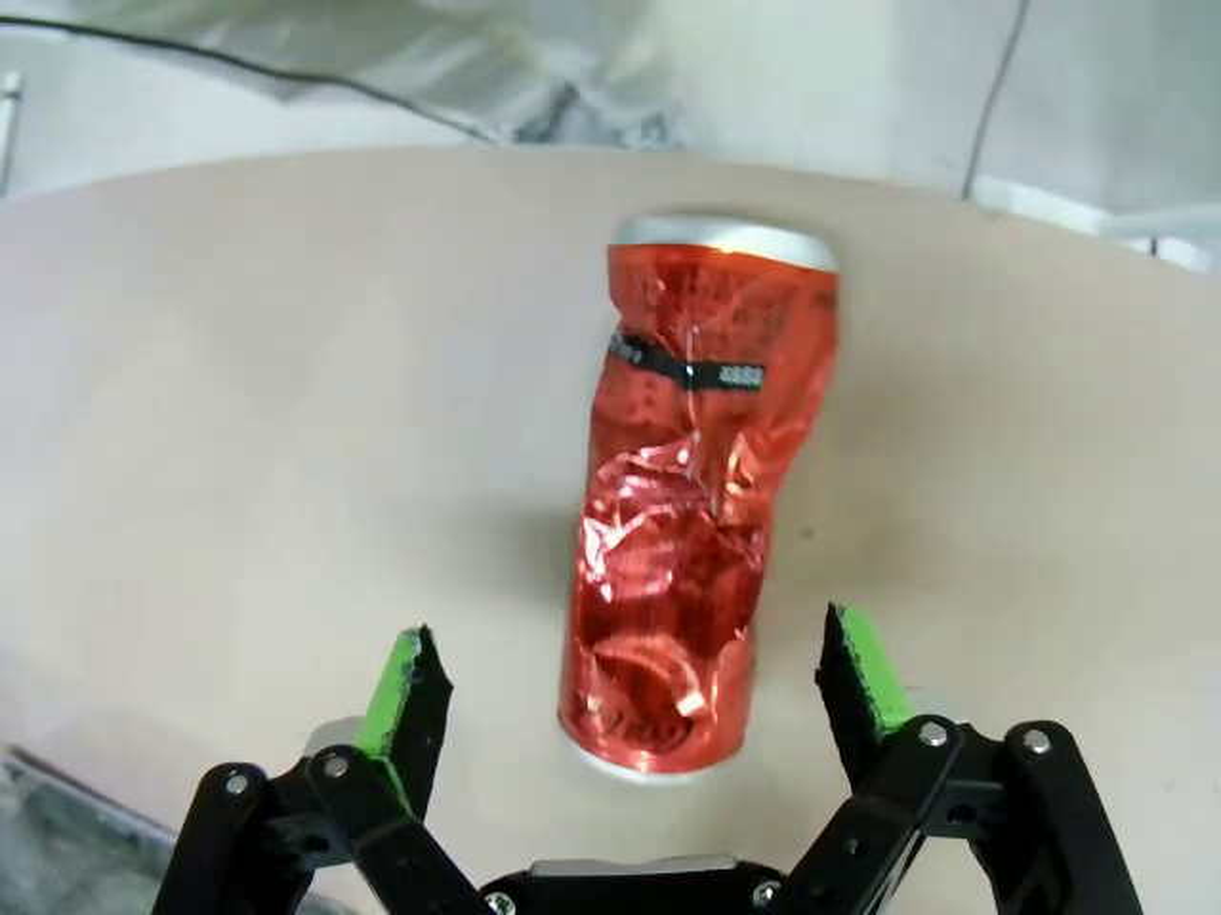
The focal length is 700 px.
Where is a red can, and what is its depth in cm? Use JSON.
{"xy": [722, 344], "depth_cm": 12.8}
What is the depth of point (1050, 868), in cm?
6.8
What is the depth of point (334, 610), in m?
0.218
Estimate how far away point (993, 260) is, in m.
0.159
